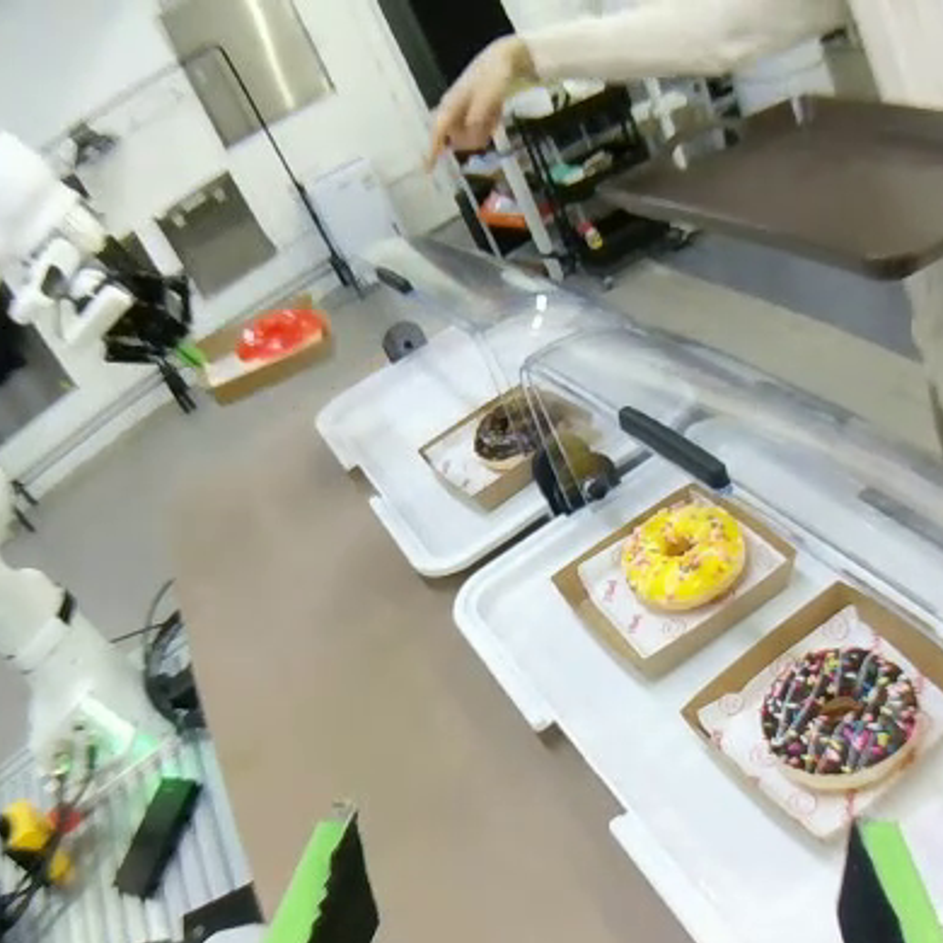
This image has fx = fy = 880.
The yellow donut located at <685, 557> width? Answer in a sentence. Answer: The breadth of the yellow donut located at <685, 557> is about 0.089 m.
